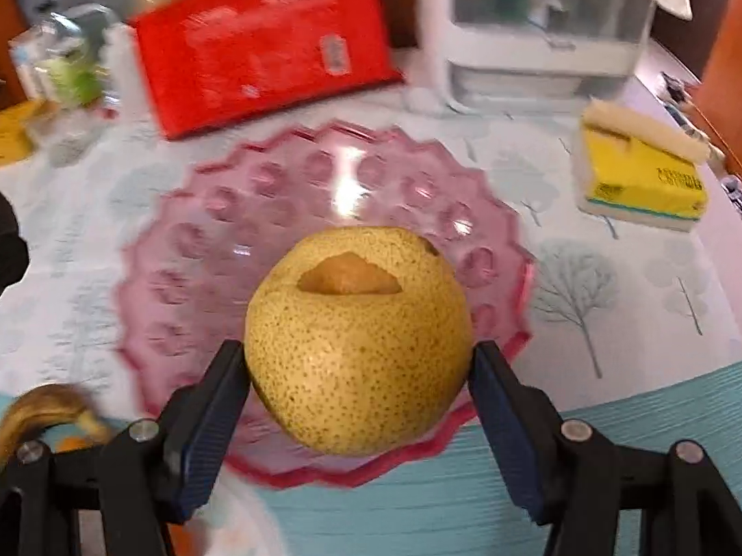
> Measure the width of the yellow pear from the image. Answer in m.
0.060 meters
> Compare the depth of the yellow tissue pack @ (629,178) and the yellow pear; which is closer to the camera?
The yellow pear
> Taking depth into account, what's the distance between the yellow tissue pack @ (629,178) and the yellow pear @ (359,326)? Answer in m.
0.330 meters
